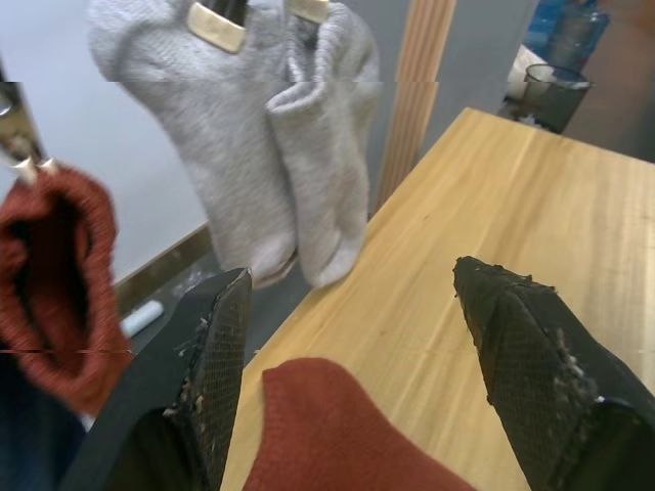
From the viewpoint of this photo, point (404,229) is 37 centimetres away.
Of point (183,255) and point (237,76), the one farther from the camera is point (183,255).
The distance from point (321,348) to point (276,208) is 11 centimetres.
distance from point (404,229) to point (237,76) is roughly 23 centimetres
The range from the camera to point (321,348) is 28 centimetres.
